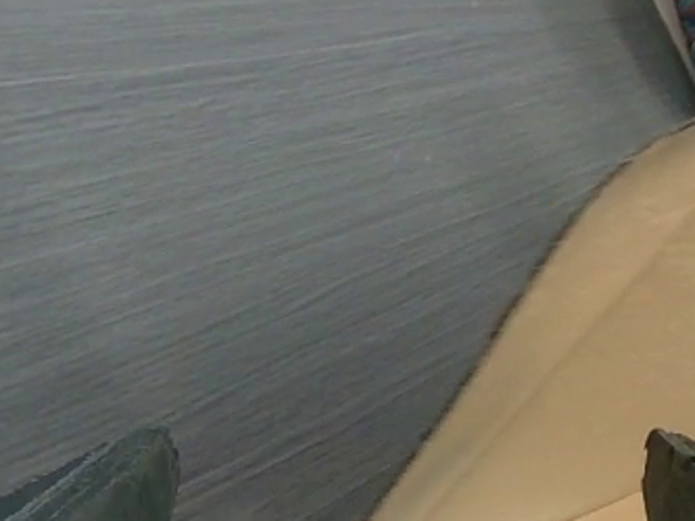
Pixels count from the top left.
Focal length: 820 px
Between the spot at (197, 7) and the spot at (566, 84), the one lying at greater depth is the spot at (566, 84).
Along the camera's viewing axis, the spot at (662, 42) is 63.8 cm out.
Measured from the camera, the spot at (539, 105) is 50.6 cm away.
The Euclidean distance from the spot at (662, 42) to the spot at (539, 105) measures 19.9 cm.
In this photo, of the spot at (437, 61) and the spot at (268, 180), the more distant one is the spot at (437, 61).
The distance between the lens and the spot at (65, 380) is 27.9 cm.
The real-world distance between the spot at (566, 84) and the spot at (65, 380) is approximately 37.9 cm.
